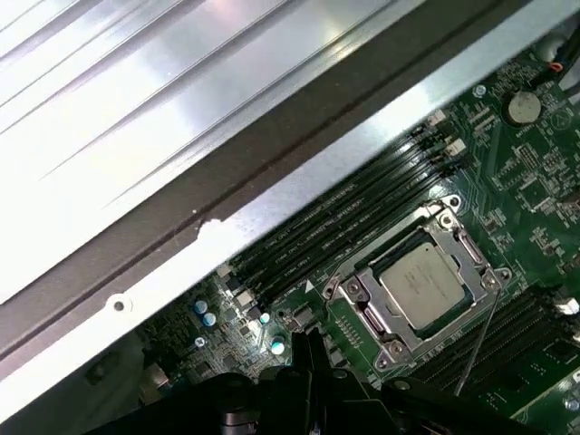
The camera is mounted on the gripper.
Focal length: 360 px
[request] How far does the camera sit from the thin metal lever rod at pixel (476, 348)? Reply in plain English.
[reply] I'd estimate 8.6 inches.
[request] distance the thin metal lever rod at pixel (476, 348) and the surface at (47, 401)
Reply in plain English.
[reply] roughly 8.7 inches
[request] In this picture, how far from the camera is the case wall at pixel (299, 173)? Reply in plain English.
[reply] Approximately 2.7 inches.
[request] From the surface at (219, 398), how far is the cpu cover at pixel (355, 290)? Reply in plain English.
[reply] approx 5.0 inches
